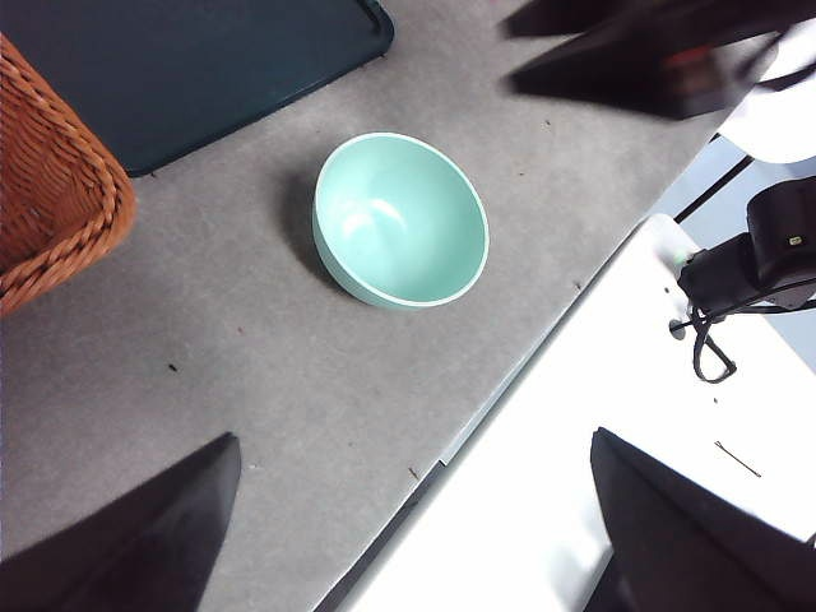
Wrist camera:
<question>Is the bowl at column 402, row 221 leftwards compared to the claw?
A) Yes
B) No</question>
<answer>A)</answer>
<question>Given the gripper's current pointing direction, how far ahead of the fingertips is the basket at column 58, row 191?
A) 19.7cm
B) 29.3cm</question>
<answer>A)</answer>
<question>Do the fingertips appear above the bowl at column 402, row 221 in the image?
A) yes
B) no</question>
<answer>B)</answer>
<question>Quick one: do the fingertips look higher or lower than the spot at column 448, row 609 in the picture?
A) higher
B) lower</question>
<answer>A)</answer>
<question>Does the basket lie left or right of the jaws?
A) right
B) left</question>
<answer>B)</answer>
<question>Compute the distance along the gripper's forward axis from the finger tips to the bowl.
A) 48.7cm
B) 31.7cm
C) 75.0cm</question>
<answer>B)</answer>
